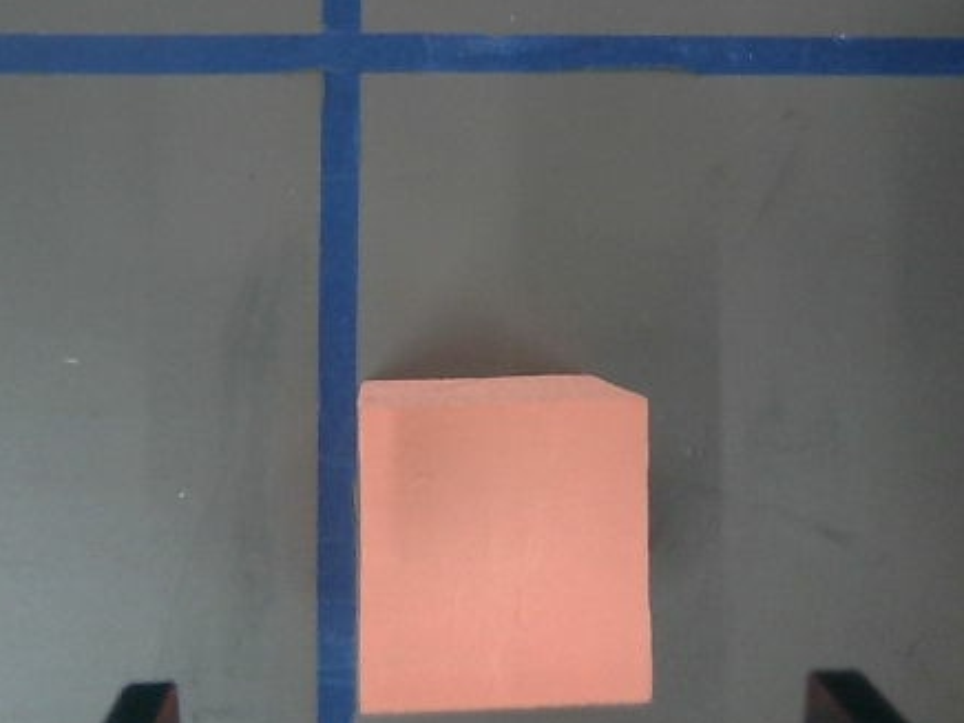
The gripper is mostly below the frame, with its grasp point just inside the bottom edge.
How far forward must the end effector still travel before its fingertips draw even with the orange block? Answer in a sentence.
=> In the pointing direction, the distance still to close between the jaws and the orange block is 48 mm.
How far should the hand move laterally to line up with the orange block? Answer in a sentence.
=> The arm's lateral step to align the jaws with the orange block is 7 mm to the right.
